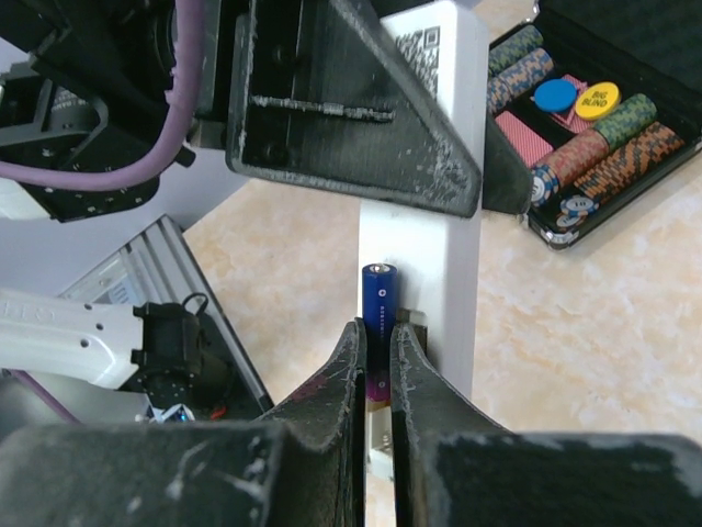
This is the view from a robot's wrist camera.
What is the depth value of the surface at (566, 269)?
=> Looks like 48.7 cm.
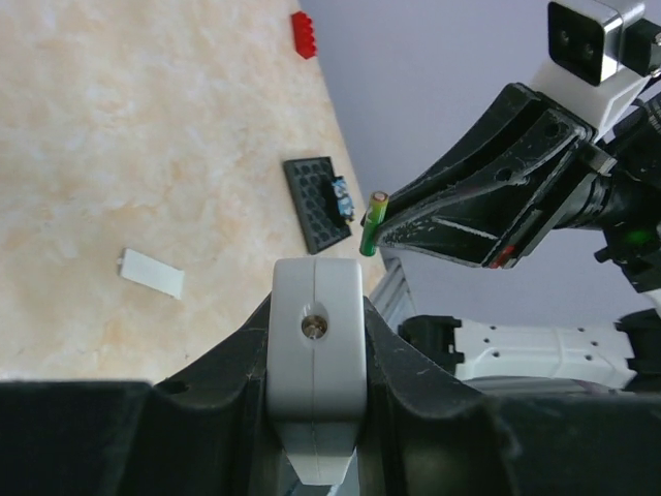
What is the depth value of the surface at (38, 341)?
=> Looks like 27.4 cm.
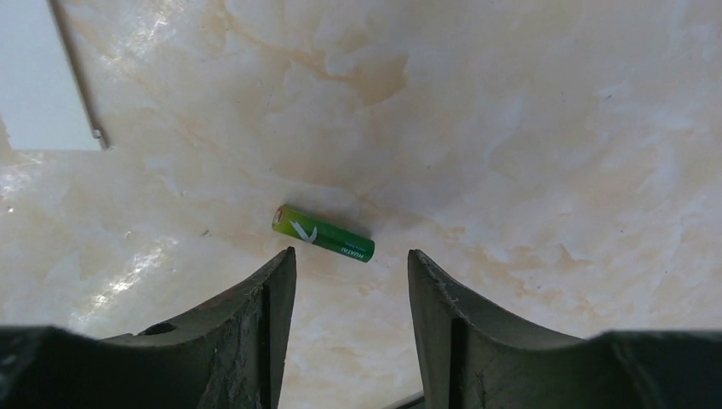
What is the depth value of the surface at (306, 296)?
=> Looks like 17.7 cm.
